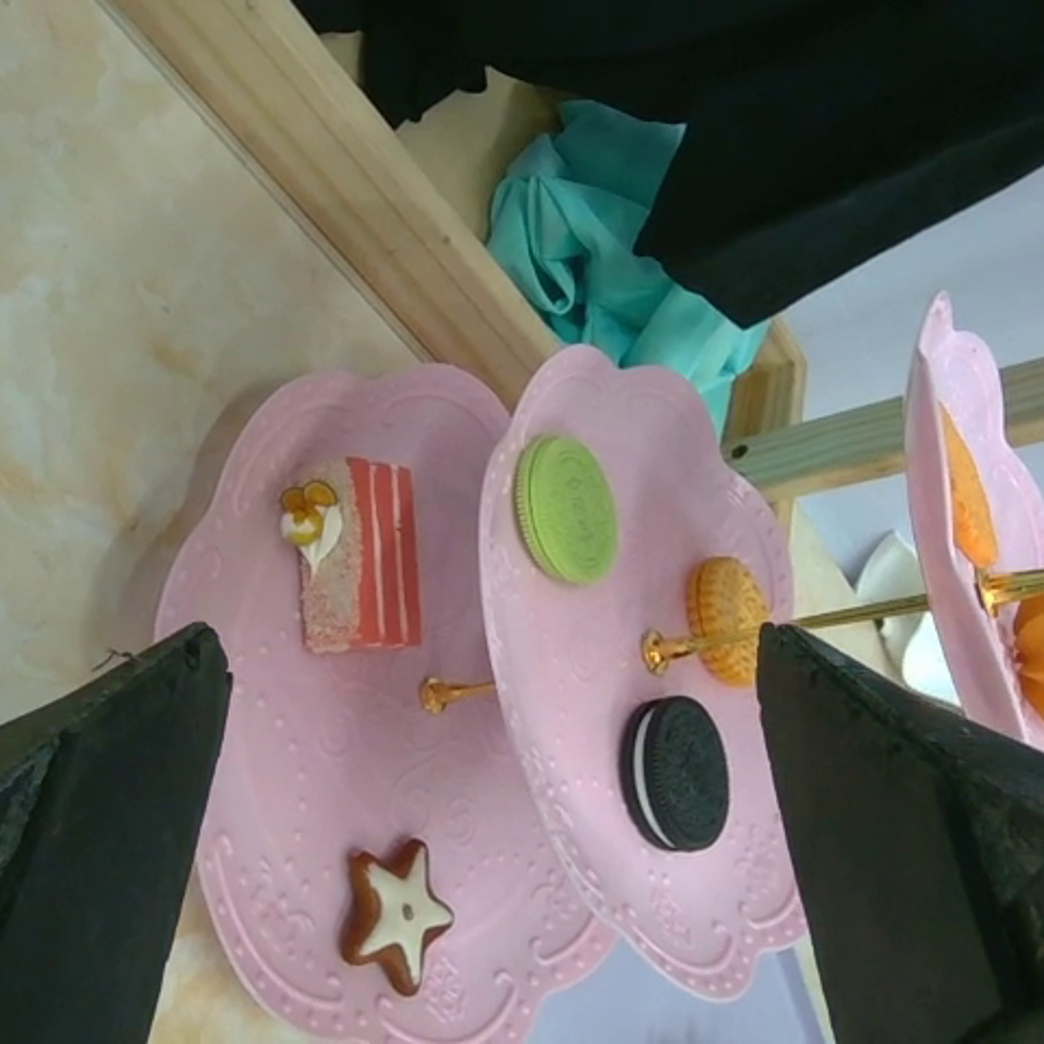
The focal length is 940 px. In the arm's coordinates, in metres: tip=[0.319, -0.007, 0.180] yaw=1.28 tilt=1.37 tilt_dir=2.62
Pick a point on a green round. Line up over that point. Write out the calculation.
Green round: pixel (560, 494)
Where the gripper would land: (23, 750)
Offset right in the picture ≈ 0.092 m
Offset up in the picture ≈ 0.073 m
Picture right, in the arm's axes = (cos(yaw), sin(yaw)) = (cos(1.28), sin(1.28)) = (0.287, 0.958)
Picture up, in the arm's axes = (-sin(yaw), cos(yaw)) = (-0.958, 0.287)
Move = offset right · picture right + offset up · picture up = 0.092 · (0.287, 0.958) + 0.073 · (-0.958, 0.287) = (-0.044, 0.109) m
Goal = tip + move = (0.319, -0.007) + (-0.044, 0.109) = (0.275, 0.102) m
Distance to move = √((-0.044)² + 0.109²) = 0.118 m
Lined up before moving (within 0.02 m)? 0.118 ≥ 0.02, so no
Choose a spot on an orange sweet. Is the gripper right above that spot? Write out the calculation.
Orange sweet: pixel (977, 542)
Where the gripper would land: (23, 750)
Offset right in the picture ≈ 0.119 m
Offset up in the picture ≈ 0.041 m
Picture right, in the arm's axes = (cos(yaw), sin(yaw)) = (cos(1.28), sin(1.28)) = (0.287, 0.958)
Picture up, in the arm's axes = (-sin(yaw), cos(yaw)) = (-0.958, 0.287)
Move = offset right · picture right + offset up · picture up = 0.119 · (0.287, 0.958) + 0.041 · (-0.958, 0.287) = (-0.005, 0.126) m
Goal = tip + move = (0.319, -0.007) + (-0.005, 0.126) = (0.314, 0.119) m
Distance to move = √((-0.005)² + 0.126²) = 0.126 m
Lined up (within 0.02 m)? 0.126 ≥ 0.02, so no
